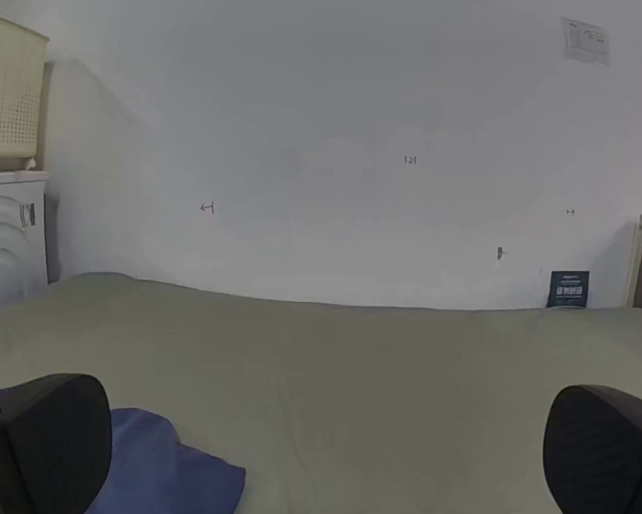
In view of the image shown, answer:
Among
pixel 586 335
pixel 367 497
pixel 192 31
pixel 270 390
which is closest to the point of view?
pixel 367 497

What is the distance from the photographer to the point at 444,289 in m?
1.214

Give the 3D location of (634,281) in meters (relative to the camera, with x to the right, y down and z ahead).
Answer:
(1.140, 0.132, 1.124)

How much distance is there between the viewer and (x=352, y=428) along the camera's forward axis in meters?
0.604

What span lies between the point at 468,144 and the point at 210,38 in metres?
0.887

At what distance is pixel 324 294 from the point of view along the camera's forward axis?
124.2cm

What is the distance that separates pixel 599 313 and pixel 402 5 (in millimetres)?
1204

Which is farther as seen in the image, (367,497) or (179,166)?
(179,166)

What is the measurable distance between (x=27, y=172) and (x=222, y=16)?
2.730 feet

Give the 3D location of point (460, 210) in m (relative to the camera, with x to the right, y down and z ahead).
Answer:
(0.434, -0.138, 1.151)

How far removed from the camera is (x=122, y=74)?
3.665ft

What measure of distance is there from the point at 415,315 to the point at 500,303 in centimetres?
34.0

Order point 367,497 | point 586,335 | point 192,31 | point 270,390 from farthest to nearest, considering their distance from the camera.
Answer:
point 192,31
point 586,335
point 270,390
point 367,497

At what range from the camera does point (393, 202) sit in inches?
45.65

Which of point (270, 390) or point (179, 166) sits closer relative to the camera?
point (270, 390)

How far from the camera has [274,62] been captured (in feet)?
3.541

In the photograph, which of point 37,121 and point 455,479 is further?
point 37,121

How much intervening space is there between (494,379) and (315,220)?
0.694m

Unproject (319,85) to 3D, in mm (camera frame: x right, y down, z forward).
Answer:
(-5, -515, 1088)

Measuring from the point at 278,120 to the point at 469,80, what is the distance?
611mm

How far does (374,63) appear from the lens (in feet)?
3.480

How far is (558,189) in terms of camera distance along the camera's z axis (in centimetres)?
111.2

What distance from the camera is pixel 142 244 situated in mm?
1254
